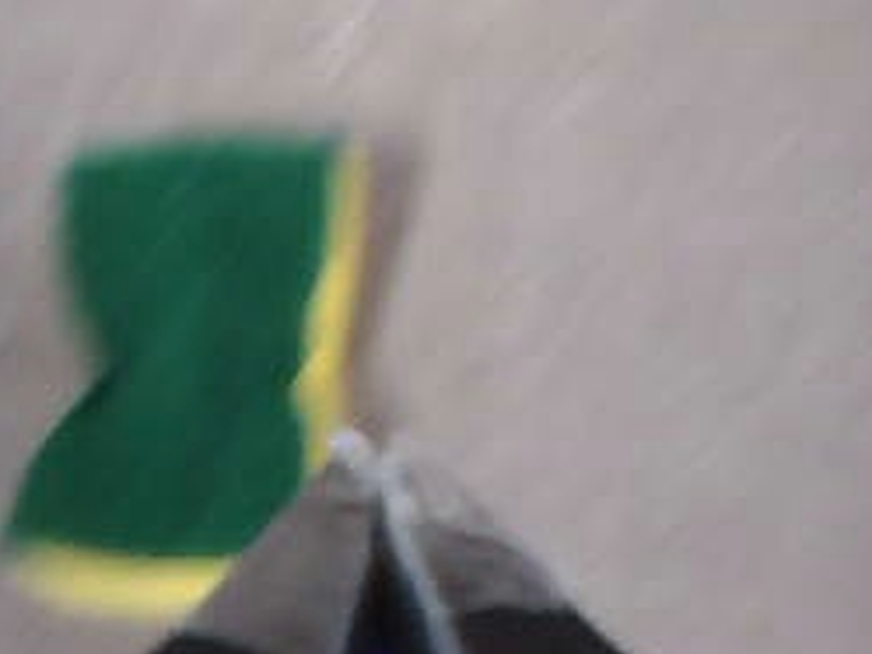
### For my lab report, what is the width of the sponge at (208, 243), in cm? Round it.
I'd put it at 5 centimeters.

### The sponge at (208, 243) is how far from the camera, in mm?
340 millimeters, roughly.

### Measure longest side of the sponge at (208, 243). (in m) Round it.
0.10 meters.

